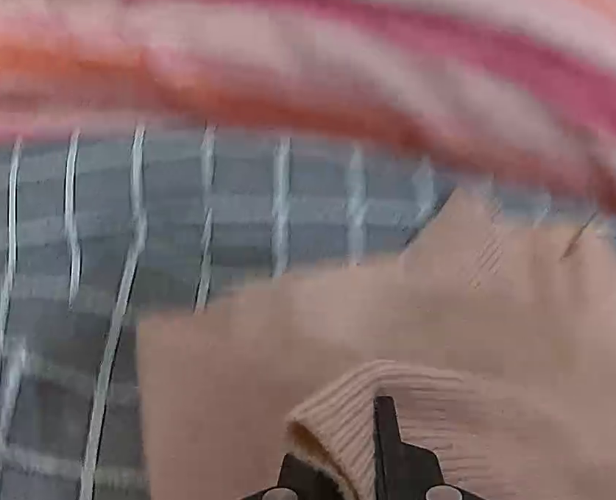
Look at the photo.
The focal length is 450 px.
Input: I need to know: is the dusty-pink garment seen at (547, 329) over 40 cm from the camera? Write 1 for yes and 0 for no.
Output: 0
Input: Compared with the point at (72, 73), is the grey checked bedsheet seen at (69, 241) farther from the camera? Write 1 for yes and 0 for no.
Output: 0
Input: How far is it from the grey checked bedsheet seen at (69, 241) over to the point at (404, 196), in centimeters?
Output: Close to 19.8 cm.
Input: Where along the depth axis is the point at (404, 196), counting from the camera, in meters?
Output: It's 0.261 m away.
